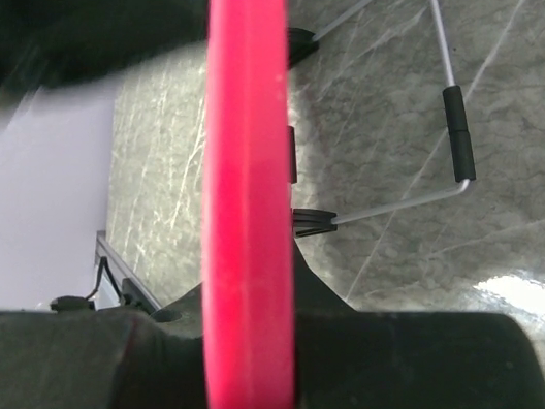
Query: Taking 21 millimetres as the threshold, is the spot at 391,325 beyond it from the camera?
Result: Yes
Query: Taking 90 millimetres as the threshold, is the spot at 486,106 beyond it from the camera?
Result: Yes
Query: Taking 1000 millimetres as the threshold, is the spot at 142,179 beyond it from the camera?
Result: No
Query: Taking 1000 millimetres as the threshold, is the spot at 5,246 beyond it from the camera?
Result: No
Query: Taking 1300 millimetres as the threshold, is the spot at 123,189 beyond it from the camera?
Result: No
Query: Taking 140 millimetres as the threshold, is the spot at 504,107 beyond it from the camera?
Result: Yes
